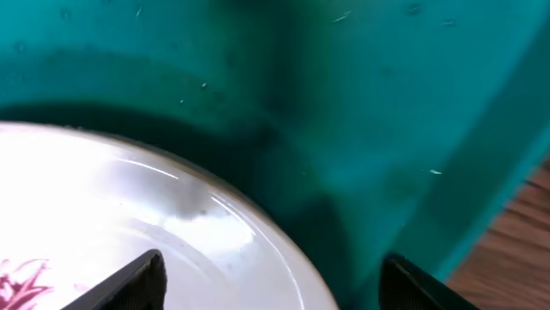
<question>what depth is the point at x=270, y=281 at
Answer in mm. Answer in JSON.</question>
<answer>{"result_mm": 115}</answer>
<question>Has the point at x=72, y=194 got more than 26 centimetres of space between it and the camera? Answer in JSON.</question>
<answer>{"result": false}</answer>
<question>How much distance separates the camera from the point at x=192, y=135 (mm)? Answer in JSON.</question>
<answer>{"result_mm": 106}</answer>
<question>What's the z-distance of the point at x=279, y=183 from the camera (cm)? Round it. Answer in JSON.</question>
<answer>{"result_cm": 11}</answer>
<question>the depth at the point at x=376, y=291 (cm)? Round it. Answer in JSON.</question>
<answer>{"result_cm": 12}</answer>
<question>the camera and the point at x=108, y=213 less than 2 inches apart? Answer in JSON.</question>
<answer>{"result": false}</answer>
